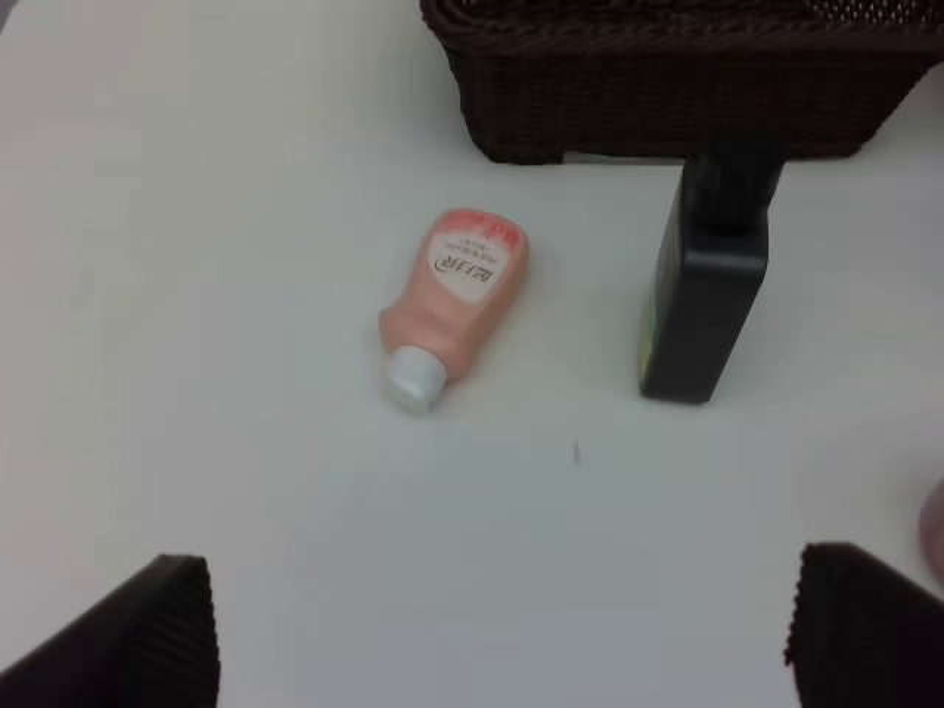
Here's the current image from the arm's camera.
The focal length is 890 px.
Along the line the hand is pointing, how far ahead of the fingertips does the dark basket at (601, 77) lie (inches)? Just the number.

15.2

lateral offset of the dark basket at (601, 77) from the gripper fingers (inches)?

2.5 to the right

